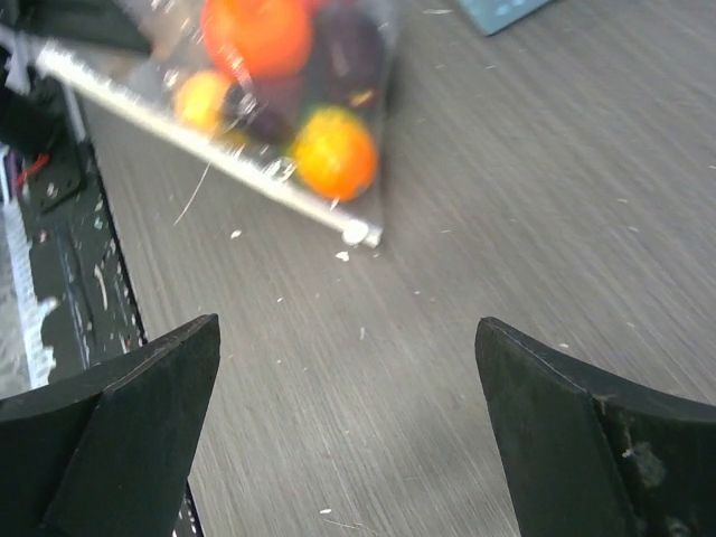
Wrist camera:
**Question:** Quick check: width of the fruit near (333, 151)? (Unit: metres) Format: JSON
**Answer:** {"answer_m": 0.060}

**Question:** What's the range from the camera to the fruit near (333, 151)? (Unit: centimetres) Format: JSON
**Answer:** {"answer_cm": 30.3}

